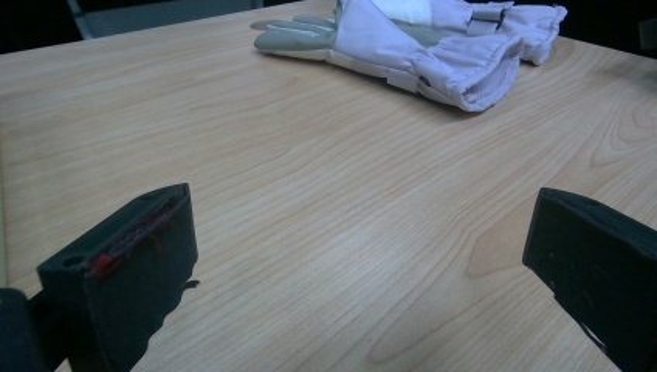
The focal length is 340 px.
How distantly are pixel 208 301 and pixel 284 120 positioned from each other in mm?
151

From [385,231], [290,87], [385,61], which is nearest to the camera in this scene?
[385,231]

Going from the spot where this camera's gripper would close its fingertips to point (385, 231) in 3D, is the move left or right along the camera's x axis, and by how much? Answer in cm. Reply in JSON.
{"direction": "right", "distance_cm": 1.9}

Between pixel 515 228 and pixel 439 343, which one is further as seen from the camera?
pixel 515 228

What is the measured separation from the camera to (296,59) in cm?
34.6

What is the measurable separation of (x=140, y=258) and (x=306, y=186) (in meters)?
0.134

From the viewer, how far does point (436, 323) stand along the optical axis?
0.132m

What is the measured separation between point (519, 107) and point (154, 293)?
0.944 ft

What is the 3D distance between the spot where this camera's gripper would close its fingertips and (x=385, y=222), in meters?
0.064

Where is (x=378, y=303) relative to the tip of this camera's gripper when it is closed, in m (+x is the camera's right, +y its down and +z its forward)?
(0.011, 0.041, 0.025)

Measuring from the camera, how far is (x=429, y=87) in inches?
10.14

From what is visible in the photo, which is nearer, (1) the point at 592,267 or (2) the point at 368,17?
(1) the point at 592,267

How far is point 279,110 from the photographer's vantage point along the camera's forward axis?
264 millimetres

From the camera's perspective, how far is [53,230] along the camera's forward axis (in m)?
0.168

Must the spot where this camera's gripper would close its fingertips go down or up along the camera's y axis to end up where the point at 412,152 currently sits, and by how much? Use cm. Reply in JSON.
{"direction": "up", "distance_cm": 2.9}

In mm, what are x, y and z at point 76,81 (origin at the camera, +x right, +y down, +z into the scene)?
(-231, -96, 306)

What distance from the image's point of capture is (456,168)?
0.682 ft

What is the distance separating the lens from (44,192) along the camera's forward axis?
0.190m

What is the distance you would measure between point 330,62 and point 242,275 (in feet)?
0.826

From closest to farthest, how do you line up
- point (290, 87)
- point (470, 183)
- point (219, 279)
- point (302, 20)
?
point (219, 279) < point (470, 183) < point (290, 87) < point (302, 20)

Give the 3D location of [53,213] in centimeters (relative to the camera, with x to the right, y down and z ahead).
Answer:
(-14.7, 1.4, 17.8)

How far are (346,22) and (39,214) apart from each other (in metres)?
0.268

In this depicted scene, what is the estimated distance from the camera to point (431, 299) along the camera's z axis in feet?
0.458

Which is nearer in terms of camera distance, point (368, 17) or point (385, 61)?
point (385, 61)

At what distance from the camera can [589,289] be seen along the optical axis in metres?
0.072

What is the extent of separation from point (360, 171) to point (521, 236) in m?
0.092

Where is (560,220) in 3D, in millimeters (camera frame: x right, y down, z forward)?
(55, 8, 79)
